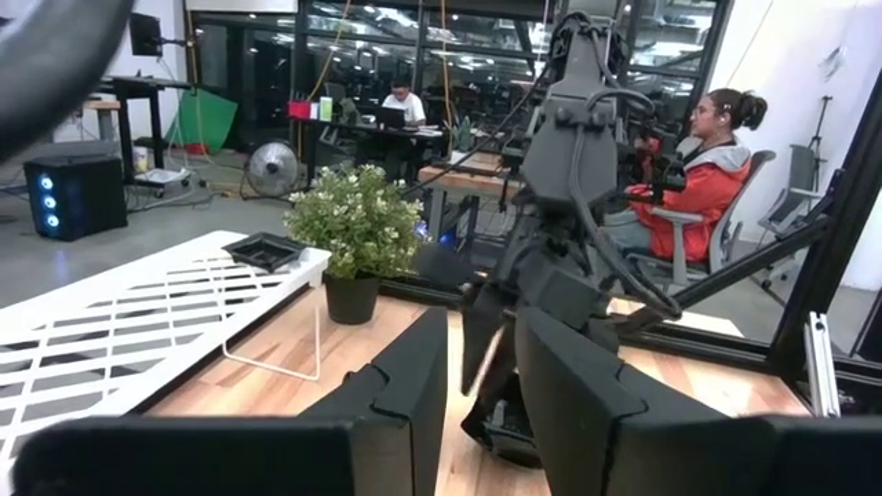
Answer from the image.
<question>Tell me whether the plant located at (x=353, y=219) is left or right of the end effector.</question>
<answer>Left.</answer>
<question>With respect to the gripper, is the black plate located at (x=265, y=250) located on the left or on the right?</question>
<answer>Left.</answer>
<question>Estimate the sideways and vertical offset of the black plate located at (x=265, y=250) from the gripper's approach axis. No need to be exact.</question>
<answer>Left by 7 inches and down by 4 inches.</answer>
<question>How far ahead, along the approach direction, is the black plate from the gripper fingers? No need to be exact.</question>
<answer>Around 12 inches.</answer>
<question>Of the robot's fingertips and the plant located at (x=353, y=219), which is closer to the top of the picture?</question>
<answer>The plant located at (x=353, y=219).</answer>
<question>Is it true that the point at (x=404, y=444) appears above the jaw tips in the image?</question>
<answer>No.</answer>
